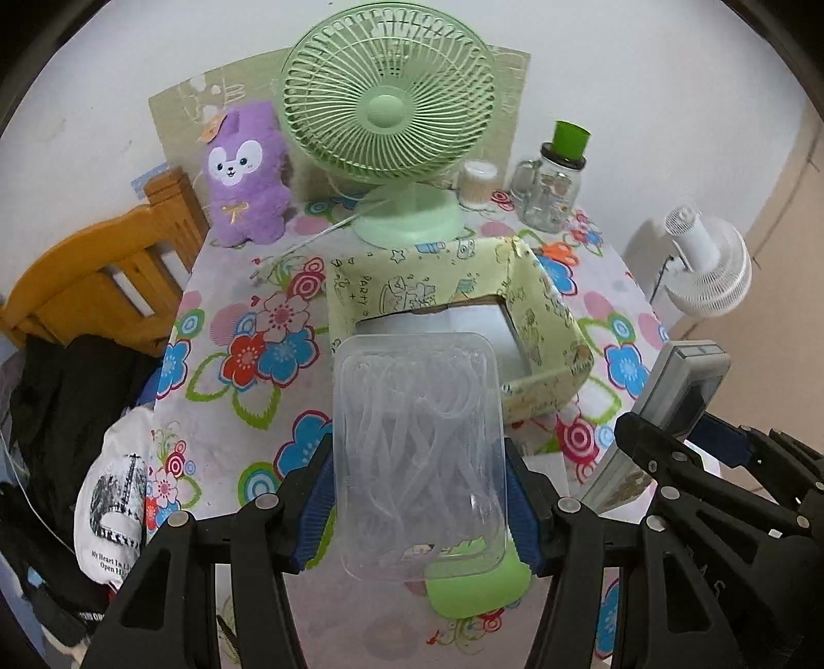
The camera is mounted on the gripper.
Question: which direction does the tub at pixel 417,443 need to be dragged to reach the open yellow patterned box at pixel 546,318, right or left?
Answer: right

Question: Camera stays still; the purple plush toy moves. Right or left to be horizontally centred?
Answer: right

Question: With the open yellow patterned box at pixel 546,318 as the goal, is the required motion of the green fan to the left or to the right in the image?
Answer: right

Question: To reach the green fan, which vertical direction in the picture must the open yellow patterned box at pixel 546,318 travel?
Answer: up

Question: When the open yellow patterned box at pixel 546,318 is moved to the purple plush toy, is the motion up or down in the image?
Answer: up

